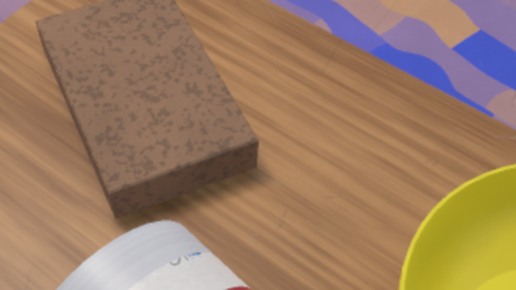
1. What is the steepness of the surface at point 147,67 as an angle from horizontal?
0°
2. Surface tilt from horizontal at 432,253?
53°
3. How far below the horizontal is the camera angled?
52°
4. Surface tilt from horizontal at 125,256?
9°
